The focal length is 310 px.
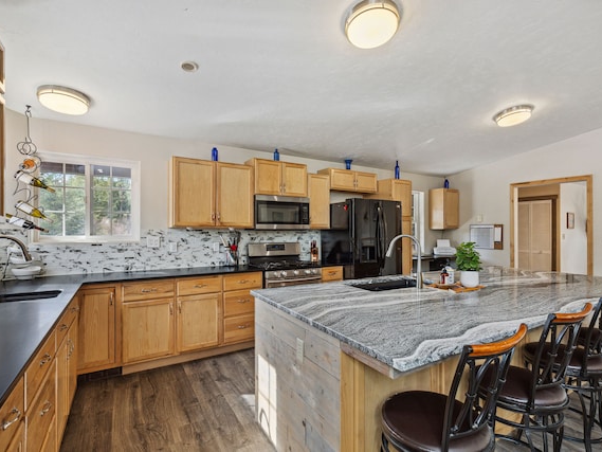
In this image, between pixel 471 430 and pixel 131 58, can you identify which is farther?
pixel 131 58

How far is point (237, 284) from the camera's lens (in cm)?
339

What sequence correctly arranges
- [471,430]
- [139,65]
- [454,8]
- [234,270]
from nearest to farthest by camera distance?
[471,430] < [454,8] < [139,65] < [234,270]

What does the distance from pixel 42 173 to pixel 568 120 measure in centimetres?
583

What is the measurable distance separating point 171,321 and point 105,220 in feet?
4.28

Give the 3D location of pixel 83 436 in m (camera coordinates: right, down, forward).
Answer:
(-1.40, 1.35, 2.05)

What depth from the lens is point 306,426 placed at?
1.54m

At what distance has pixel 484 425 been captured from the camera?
1120mm

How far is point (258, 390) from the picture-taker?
2.10 m

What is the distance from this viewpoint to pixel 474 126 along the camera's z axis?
3.74 m

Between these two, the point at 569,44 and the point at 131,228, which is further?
the point at 131,228

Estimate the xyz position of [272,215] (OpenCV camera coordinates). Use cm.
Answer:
(-34, -13, 384)

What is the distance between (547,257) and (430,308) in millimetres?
6231

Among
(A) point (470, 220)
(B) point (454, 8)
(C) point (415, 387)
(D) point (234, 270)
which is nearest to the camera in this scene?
(C) point (415, 387)

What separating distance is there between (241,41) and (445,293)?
2.14 meters

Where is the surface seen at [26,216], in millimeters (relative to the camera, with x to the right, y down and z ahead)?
(-2513, -87, 2953)

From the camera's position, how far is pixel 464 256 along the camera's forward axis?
2.20 meters

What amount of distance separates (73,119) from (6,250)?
1311 mm

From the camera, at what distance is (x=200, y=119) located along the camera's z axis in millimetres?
3141

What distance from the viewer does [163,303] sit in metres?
3.03

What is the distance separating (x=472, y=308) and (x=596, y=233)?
3.88 meters

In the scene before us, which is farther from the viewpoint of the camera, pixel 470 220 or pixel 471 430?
pixel 470 220

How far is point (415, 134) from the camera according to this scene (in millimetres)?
3870
